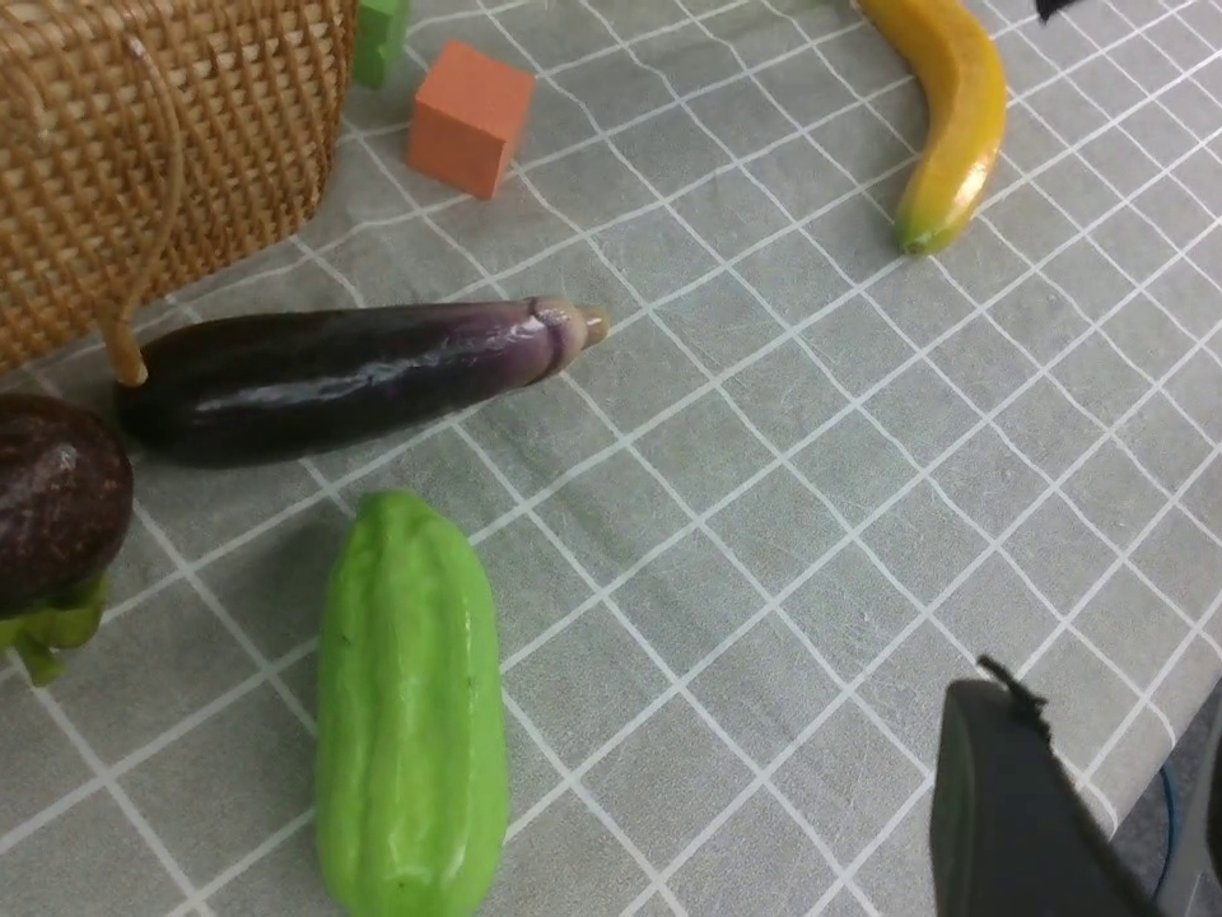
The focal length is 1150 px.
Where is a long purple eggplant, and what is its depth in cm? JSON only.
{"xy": [276, 386], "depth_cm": 32.8}
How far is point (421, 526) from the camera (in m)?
0.319
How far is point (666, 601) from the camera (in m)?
0.386
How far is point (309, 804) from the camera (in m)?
0.310
